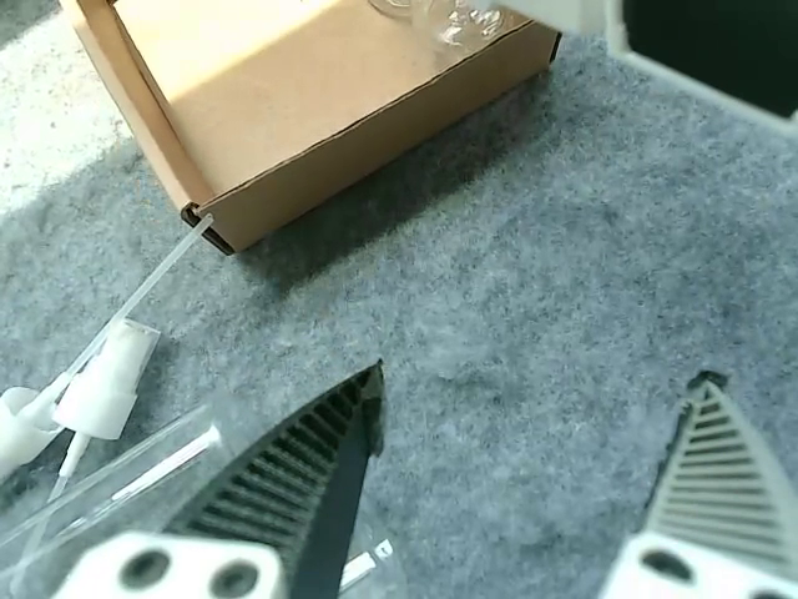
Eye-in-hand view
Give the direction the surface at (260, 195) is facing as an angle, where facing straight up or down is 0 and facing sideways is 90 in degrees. About 88 degrees.
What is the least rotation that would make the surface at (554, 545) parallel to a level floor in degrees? About 0 degrees.
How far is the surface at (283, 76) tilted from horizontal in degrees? About 0 degrees.
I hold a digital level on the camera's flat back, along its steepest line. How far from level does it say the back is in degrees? About 15 degrees.
